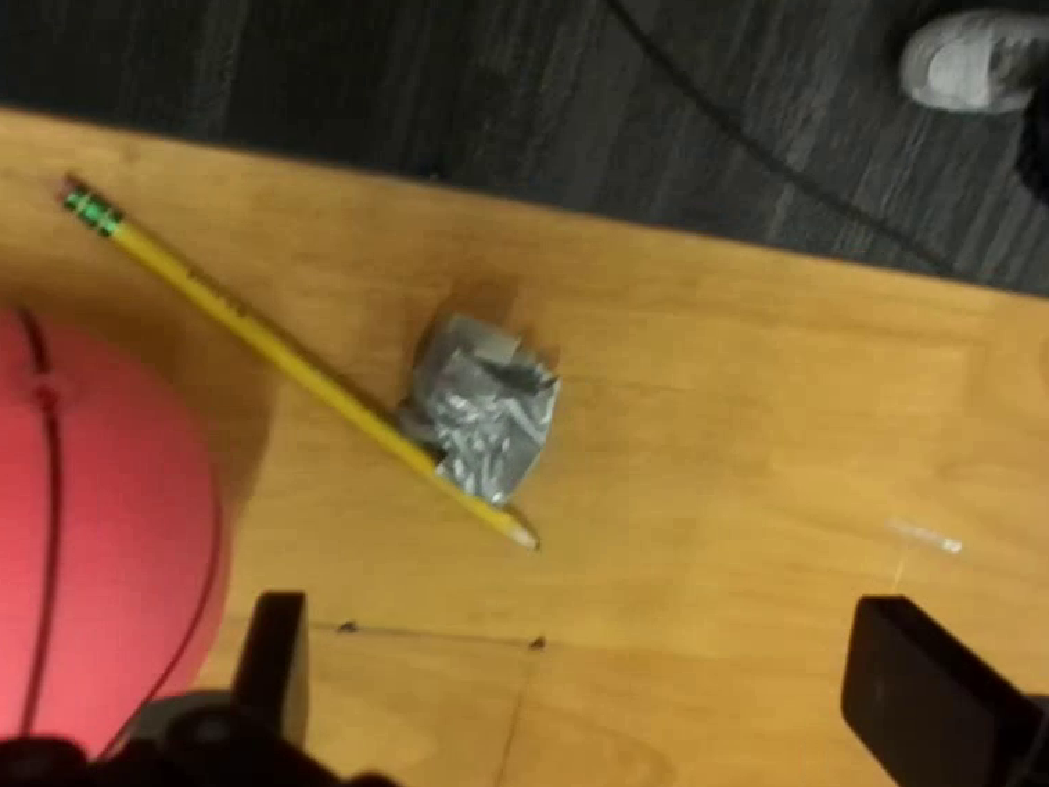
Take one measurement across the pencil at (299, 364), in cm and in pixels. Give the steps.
Real size ≈ 18.0 cm
Opposite edges: (62, 186), (538, 544)
Size in the image = √((538 − 62)² + (544 − 186)²) = 596 px
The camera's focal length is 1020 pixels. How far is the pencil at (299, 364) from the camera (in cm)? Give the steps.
Depth = focal length × real size / size in the image = 1020 × 18.0 / 596 = 30.8 cm
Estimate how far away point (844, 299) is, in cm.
32.5
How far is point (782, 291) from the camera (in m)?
0.320
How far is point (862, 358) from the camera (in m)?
0.334
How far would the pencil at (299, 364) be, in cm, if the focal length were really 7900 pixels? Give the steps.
Depth = focal length × real size / size in the image = 7900 × 18.0 / 596 = 238.6 cm
